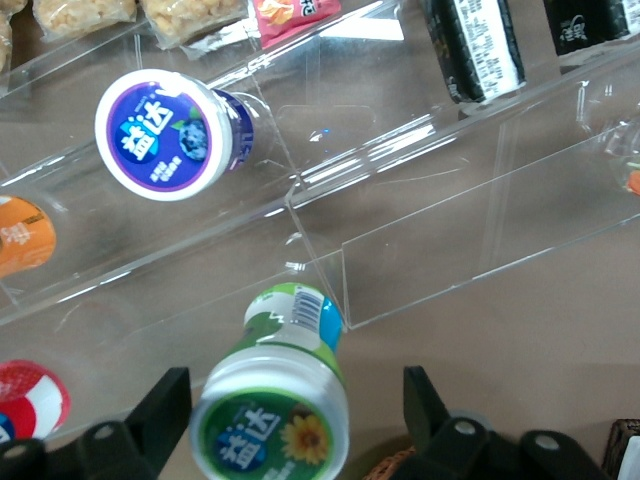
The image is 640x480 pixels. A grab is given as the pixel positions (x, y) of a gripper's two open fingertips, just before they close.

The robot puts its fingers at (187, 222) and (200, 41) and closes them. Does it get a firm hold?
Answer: Yes

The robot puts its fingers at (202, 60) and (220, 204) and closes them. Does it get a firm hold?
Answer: Yes

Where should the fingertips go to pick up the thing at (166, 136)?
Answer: [[173, 53], [197, 212]]

